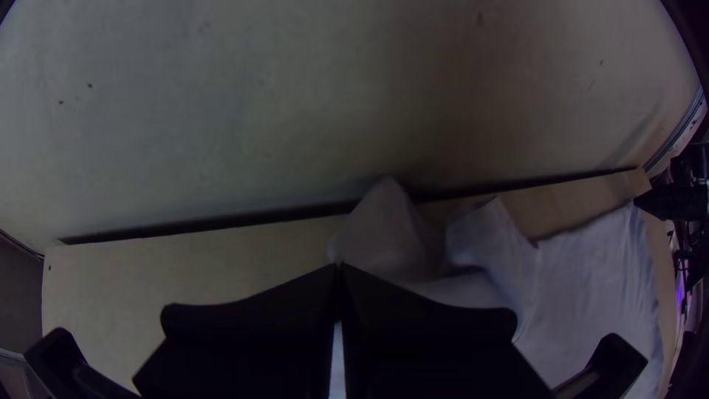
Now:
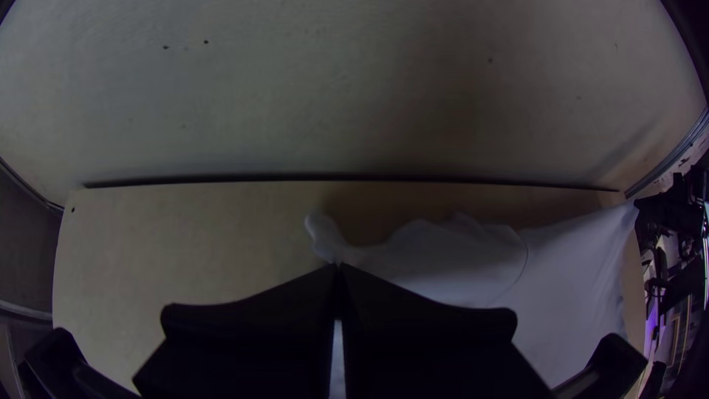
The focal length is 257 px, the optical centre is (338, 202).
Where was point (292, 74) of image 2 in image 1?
[187, 96]
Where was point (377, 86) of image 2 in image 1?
[309, 86]
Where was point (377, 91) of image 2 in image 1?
[312, 92]
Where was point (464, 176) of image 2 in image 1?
[469, 184]
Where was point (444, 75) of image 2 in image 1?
[411, 49]
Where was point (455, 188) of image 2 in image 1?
[458, 204]
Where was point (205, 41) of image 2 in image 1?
[86, 85]
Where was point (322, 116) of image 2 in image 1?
[249, 142]
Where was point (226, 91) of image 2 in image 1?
[128, 135]
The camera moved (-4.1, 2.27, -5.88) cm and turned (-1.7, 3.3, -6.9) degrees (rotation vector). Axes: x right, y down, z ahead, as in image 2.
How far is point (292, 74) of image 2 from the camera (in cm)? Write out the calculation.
In image 1: (187, 96)
Lens distortion: too large to triangulate
Depth ~ 15.2 cm
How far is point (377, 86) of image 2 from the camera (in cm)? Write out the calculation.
In image 1: (309, 86)
Lens distortion: too large to triangulate
Depth ~ 16.8 cm
